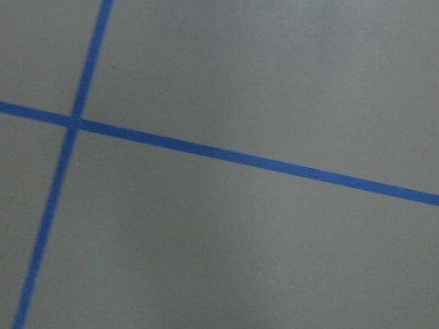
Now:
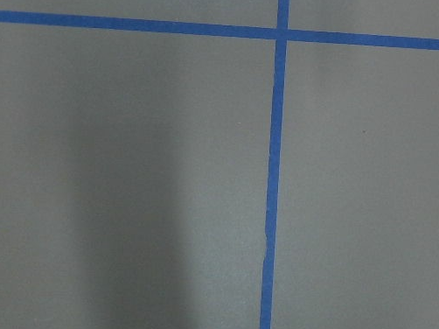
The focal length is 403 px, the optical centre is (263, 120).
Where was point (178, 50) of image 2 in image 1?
[394, 211]
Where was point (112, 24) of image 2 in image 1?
[339, 179]
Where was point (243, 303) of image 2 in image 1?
out of view
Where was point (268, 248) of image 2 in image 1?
out of view
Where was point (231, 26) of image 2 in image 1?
out of view
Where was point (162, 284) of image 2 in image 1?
out of view
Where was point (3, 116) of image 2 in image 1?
[223, 249]
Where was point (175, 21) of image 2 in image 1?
[396, 184]
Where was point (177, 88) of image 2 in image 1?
[386, 247]
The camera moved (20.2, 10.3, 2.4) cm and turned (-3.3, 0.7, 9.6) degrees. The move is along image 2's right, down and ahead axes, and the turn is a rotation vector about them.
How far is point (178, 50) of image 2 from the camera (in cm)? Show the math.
Same point in image 1: (394, 211)
Lens distortion: small
Corrected for the turn = (394, 211) rotated by (3.3, -0.7, -9.6) degrees = (399, 164)
Shift in x = 399 − 178 = 221 px
Pixels from centre = 399 − 263 = 136 px
Depth = (focal length × move right − pixels from centre × move ahead) / shift = (403 × 20.2 − 136 × 2.4) / 221 = (8140.6 − 326.4) / 221 = 7814.2 / 221 = 35.4 cm
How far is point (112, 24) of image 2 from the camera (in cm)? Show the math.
Same point in image 1: (339, 179)
Lens distortion: small
Corrected for the turn = (339, 179) rotated by (3.3, -0.7, -9.6) degrees = (340, 143)
Shift in x = 340 − 112 = 228 px
Pixels from centre = 340 − 263 = 77 px
Depth = (focal length × move right − pixels from centre × move ahead) / shift = (403 × 20.2 − 77 × 2.4) / 228 = (8140.6 − 184.8) / 228 = 7955.8 / 228 = 34.9 cm
